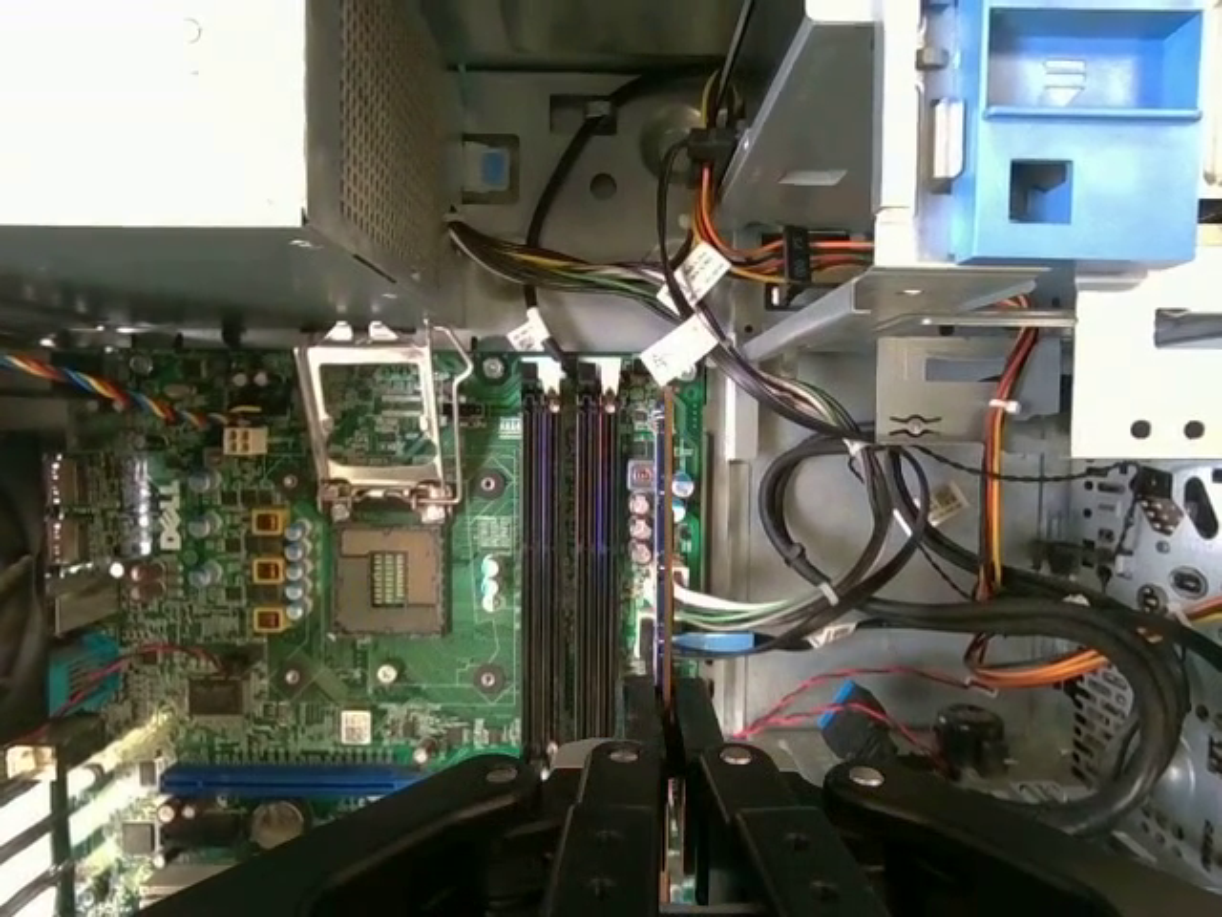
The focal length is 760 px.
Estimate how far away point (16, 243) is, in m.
0.153
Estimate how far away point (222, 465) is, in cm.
28.3
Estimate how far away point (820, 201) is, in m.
0.246
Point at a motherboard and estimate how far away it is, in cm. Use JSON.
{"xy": [312, 640], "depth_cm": 28.8}
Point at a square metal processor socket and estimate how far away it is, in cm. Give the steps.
Pixel: (388, 564)
Endpoints: (333, 580), (442, 580)
Apparent span = 442 - 333 = 109 px
Actual span ≈ 4.1 cm
Depth = focal length * actual span / apparent span = 760 * 4.1 / 109 = 28.6 cm
